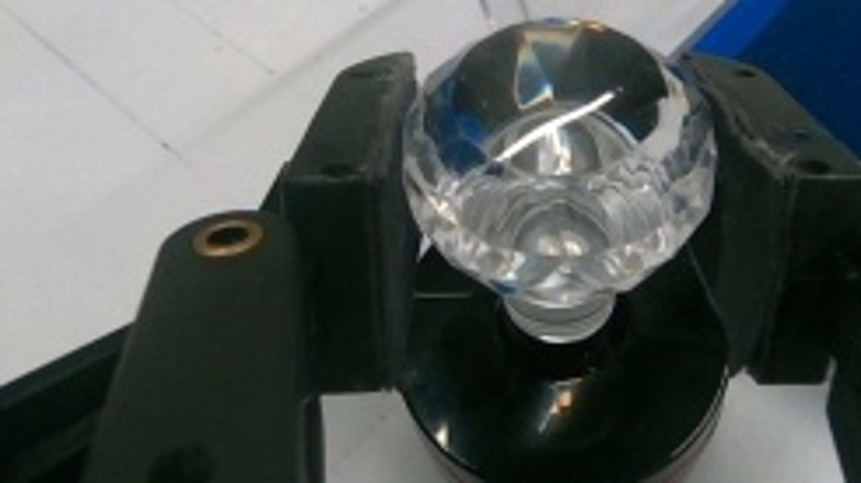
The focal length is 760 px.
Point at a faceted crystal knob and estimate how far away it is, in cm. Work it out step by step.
Location: (554, 127)
Opposite edges: (453, 264), (661, 56)
Size in pixels = √((661 - 453)² + (264 - 56)²) = 294 px
Actual size ≈ 3.4 cm
Distance = focal length · actual size / size in pixels = 760 · 3.4 / 294 = 8.8 cm
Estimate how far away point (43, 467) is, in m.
0.064
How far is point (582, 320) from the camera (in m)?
0.099
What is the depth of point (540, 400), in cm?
10.2
